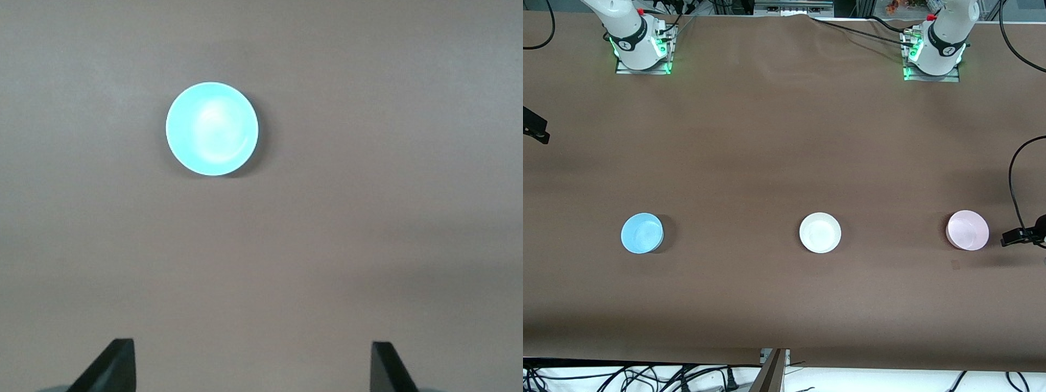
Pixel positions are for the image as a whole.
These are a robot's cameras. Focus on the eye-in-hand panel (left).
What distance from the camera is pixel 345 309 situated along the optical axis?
59.6 centimetres

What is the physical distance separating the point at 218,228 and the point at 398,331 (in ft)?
1.024

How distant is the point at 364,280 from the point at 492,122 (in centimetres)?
28.8

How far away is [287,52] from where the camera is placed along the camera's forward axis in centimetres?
55.1

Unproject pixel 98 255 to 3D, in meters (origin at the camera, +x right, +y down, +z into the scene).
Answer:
(-0.239, 0.089, 0.606)

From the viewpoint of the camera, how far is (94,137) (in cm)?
58.1

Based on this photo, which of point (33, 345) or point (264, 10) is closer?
point (264, 10)

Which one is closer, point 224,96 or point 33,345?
point 224,96

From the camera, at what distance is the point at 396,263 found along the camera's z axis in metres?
0.582

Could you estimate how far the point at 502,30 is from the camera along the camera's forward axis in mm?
530

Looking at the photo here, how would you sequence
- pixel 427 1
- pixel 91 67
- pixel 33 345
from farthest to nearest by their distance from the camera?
pixel 33 345, pixel 91 67, pixel 427 1

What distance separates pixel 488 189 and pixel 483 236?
6.9cm

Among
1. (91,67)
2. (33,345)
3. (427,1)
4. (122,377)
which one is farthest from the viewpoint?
(33,345)

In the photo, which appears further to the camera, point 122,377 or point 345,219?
point 345,219

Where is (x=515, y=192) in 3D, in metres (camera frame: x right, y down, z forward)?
(0.365, -0.005, 0.559)

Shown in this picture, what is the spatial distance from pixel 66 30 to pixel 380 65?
16.90 inches

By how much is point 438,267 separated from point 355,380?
0.709 feet

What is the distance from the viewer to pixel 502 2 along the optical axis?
525 mm

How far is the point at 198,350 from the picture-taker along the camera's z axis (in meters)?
0.618

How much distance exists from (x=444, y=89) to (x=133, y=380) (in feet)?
1.768

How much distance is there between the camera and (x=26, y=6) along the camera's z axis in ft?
1.840

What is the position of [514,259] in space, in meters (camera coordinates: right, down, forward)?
(0.373, 0.093, 0.571)

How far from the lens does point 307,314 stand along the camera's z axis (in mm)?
601
